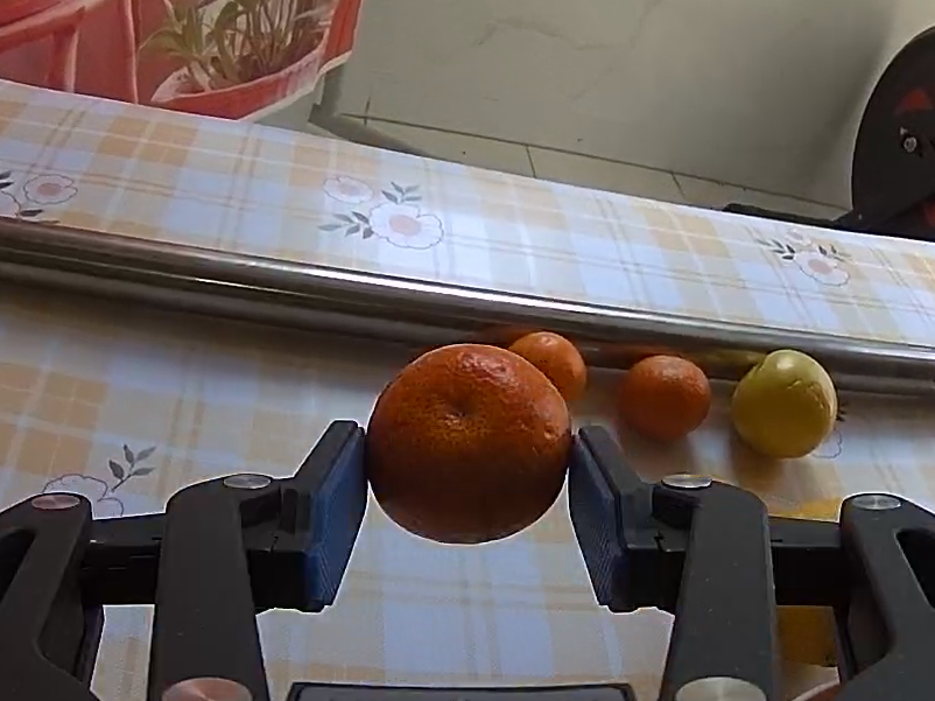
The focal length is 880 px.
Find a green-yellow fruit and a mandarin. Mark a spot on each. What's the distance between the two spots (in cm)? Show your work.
Green-yellow fruit: pixel (786, 398), depth ≈ 34.7 cm
Mandarin: pixel (469, 435), depth ≈ 12.6 cm
Offset in the image plane ≈ 14.1 cm
Depth offset = 34.7 - 12.6 = 22.1 cm
Straight-line distance = √(offset in the image plane² + depth offset²) = √(14.1² + 22.1²) = 26.2 cm
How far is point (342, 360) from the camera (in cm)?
35.2
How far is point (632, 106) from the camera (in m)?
1.559
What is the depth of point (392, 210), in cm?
45.4
